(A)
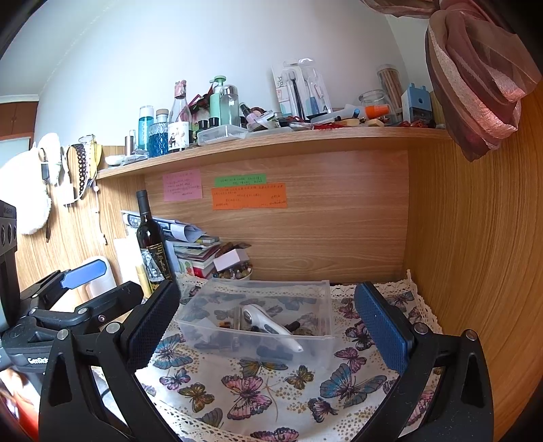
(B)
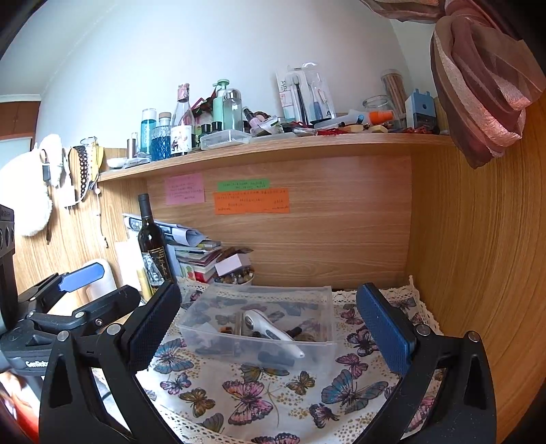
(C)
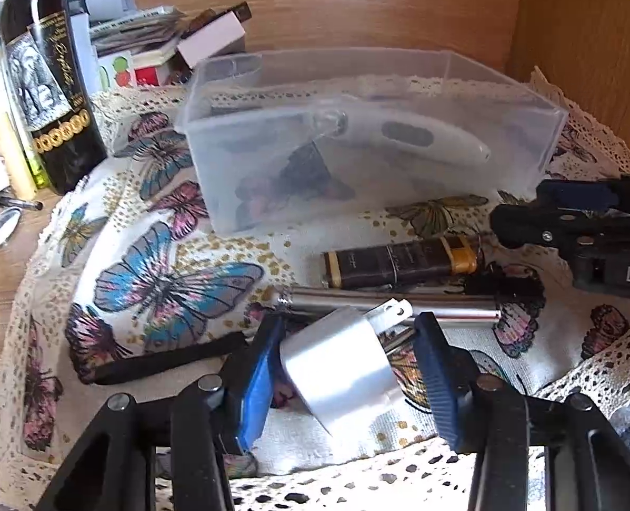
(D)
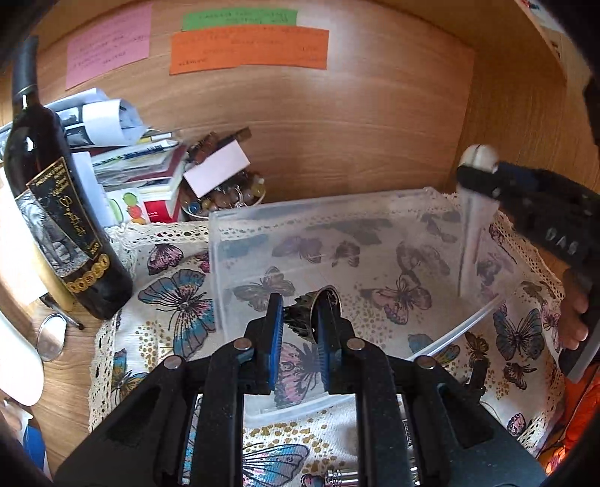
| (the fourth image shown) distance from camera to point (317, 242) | 27.1 centimeters. |
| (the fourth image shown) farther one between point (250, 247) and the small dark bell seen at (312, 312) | Point (250, 247). |
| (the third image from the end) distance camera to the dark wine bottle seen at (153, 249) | 43.1 centimeters. |
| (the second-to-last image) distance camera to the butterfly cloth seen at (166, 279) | 16.2 centimeters. |
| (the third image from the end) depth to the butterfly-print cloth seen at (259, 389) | 24.1 centimeters. |
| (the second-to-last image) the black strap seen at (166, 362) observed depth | 12.5 centimeters. |
